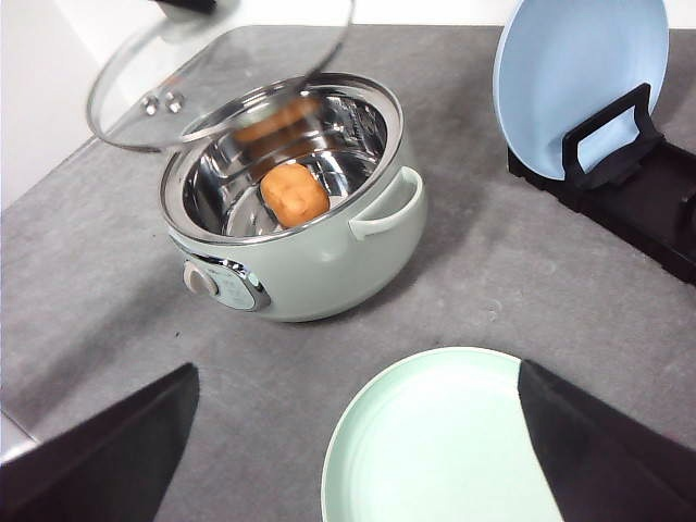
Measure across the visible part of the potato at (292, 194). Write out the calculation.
True span ≈ 5.3 cm
Opposite edges: (272, 209), (314, 179)
Apparent span = √((314 − 272)² + (209 − 179)²) = 52 px
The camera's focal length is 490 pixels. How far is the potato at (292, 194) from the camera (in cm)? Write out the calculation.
Depth = focal length × true span / apparent span = 490 × 5.3 / 52 = 49.9 cm
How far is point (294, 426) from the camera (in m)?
0.42
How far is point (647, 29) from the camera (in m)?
0.47
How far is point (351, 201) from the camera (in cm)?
38.6
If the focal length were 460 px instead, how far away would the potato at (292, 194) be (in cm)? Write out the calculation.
Depth = focal length × true span / apparent span = 460 × 5.3 / 52 = 46.9 cm
